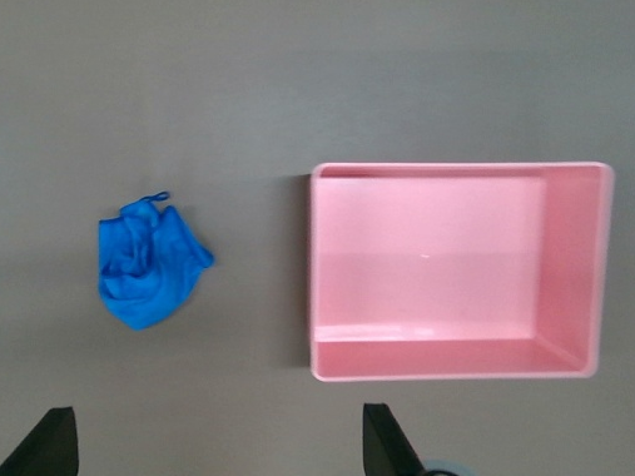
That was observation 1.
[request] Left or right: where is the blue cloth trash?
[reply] left
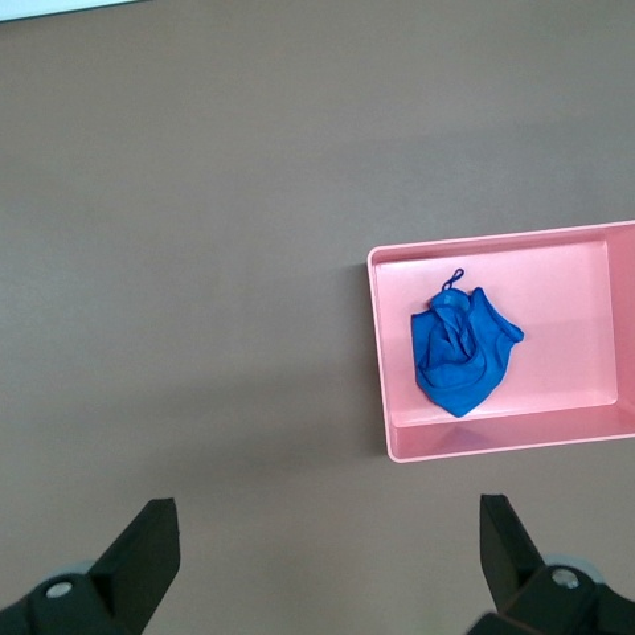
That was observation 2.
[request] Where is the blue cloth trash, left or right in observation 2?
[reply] right
